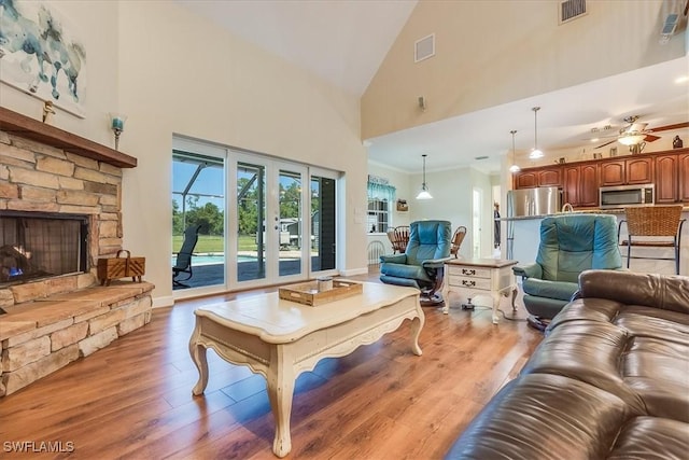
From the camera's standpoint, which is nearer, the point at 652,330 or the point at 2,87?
the point at 652,330

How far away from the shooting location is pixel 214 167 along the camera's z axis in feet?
14.5

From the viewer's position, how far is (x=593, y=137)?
233 inches

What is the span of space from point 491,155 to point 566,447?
7.61 metres

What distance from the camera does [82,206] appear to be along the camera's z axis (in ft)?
9.12

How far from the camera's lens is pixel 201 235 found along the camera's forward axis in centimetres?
427

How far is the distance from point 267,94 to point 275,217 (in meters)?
1.88

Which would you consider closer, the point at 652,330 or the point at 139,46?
the point at 652,330

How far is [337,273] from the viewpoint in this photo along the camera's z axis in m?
6.05

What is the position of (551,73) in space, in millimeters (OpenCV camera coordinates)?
(2716, -2046, 4117)

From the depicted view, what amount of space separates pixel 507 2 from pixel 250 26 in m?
3.63

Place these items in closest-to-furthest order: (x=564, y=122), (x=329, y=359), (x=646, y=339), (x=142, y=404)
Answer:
1. (x=646, y=339)
2. (x=142, y=404)
3. (x=329, y=359)
4. (x=564, y=122)

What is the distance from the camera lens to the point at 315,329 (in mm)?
1404

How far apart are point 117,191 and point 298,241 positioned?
274 cm

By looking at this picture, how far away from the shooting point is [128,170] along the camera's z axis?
342cm

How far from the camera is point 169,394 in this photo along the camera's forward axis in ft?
5.58

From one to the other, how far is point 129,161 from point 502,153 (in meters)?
6.84

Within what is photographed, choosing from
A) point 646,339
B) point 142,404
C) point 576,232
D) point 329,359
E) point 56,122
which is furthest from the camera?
point 576,232

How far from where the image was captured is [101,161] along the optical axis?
302cm

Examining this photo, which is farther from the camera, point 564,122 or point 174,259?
point 564,122

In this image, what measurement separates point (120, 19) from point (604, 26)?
5554mm

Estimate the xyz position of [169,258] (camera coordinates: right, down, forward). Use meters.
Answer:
(-2.09, 0.33, 3.75)

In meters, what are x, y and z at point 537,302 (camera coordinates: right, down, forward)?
(1.69, 0.63, 2.74)
